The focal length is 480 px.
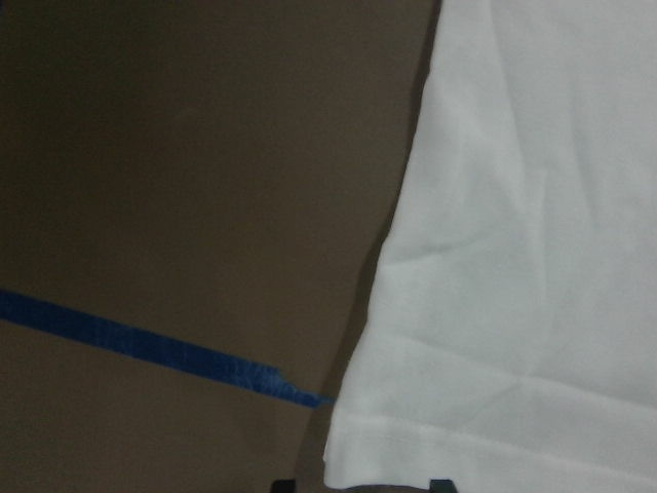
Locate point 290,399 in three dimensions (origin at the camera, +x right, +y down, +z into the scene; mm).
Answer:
(-14, 52, 166)

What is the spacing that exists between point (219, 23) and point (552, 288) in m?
0.143

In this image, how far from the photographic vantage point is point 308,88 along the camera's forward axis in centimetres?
15.5

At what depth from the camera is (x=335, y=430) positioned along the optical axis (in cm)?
16.7

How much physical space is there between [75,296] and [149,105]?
0.067 m

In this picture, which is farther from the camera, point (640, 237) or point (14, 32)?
point (640, 237)

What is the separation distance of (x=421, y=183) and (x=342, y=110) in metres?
0.036

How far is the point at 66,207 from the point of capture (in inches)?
6.03

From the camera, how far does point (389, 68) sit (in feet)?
0.511

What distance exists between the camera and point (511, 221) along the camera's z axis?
16.6 cm

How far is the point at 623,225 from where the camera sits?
0.169 m

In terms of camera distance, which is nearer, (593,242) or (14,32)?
(14,32)

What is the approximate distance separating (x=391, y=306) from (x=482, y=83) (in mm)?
81

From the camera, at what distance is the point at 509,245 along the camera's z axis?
167 millimetres

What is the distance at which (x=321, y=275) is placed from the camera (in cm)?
16.2

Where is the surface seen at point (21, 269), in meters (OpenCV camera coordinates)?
(-0.100, 0.007, 0.154)

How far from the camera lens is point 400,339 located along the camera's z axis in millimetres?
166

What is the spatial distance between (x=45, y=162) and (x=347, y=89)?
0.099 metres

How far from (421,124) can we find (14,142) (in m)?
0.130

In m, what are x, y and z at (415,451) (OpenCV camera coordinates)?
(0.031, 0.072, 0.171)
